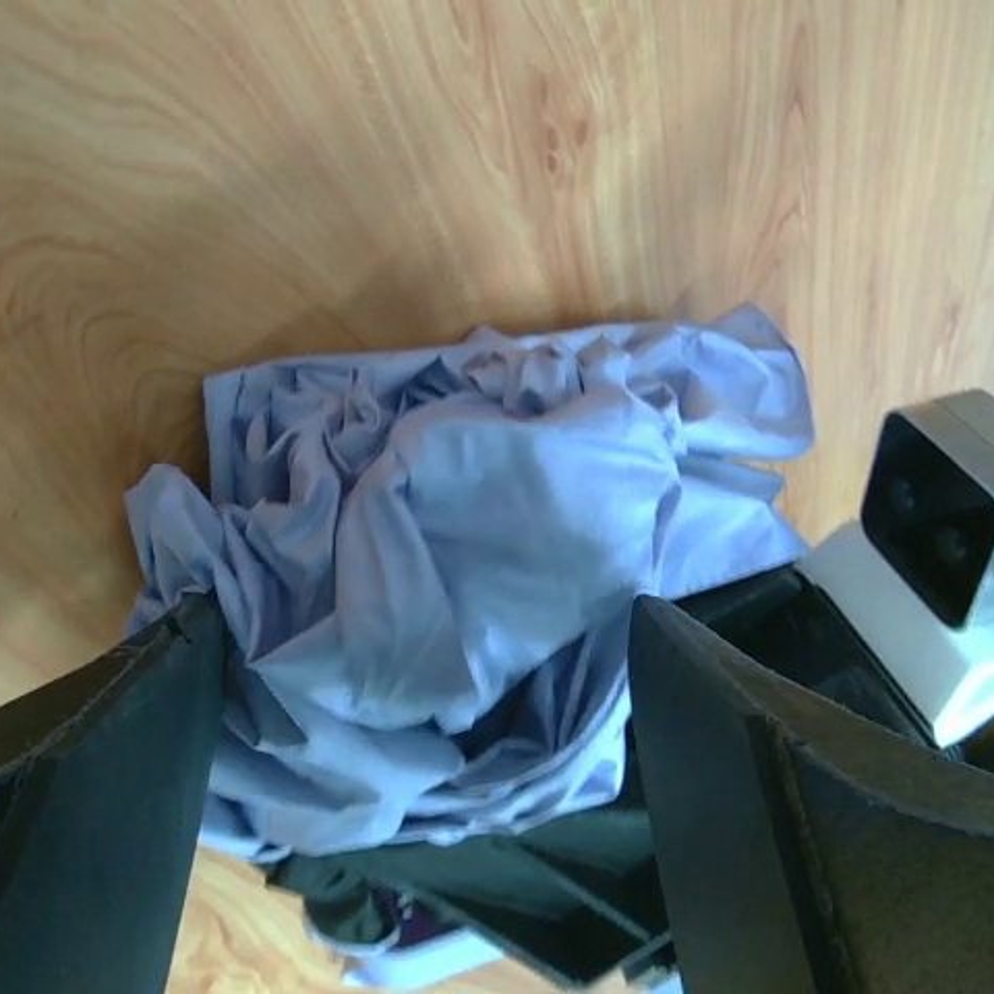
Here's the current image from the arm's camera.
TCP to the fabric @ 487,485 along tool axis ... 18 mm
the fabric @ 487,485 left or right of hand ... Right
